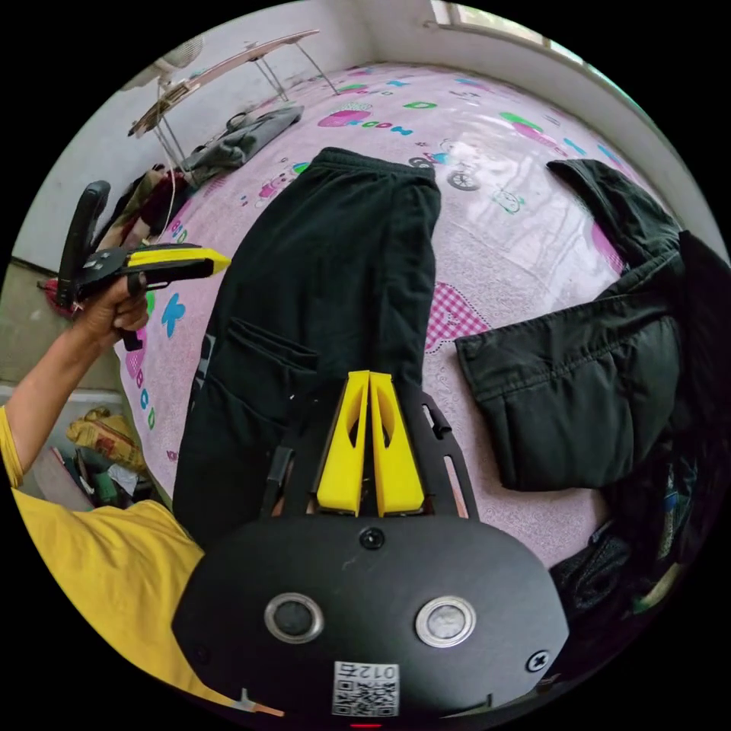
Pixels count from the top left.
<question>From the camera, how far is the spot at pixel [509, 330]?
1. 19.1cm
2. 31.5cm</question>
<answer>1. 19.1cm</answer>
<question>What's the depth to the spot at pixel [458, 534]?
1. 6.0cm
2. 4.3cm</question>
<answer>2. 4.3cm</answer>
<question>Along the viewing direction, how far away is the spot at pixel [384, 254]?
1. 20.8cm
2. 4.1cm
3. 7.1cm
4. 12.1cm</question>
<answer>1. 20.8cm</answer>
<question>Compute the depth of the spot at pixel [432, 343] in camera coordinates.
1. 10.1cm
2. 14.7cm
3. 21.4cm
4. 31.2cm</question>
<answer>3. 21.4cm</answer>
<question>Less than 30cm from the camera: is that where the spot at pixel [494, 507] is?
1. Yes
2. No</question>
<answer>1. Yes</answer>
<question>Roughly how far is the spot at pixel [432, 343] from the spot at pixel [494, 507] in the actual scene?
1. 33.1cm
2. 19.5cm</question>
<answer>2. 19.5cm</answer>
